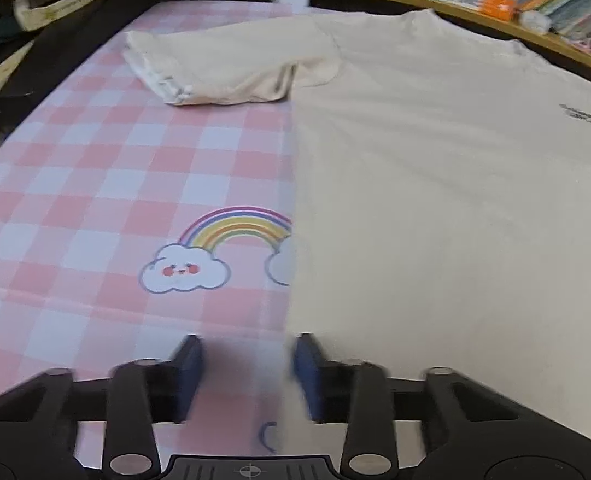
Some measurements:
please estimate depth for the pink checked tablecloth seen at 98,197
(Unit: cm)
22.2 cm

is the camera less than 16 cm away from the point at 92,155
no

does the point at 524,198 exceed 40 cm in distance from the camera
no

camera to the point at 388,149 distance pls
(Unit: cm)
28.3 cm

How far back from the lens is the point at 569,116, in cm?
39.1 cm

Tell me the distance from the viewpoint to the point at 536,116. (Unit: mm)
370 mm

